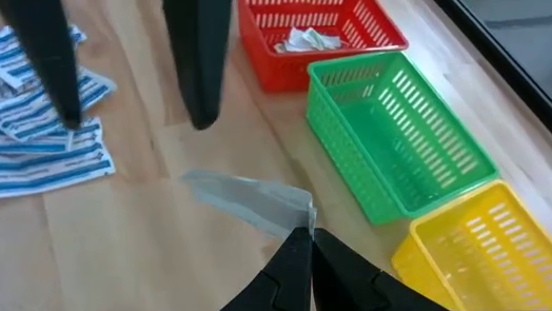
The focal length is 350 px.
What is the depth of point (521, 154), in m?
0.393
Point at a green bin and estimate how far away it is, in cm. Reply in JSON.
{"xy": [411, 161], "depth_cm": 34.2}
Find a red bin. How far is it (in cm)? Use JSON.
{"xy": [353, 20], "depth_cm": 39.3}
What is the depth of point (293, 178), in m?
0.301
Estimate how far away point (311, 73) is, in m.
0.288
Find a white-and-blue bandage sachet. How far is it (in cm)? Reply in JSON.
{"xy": [4, 175], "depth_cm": 23.7}
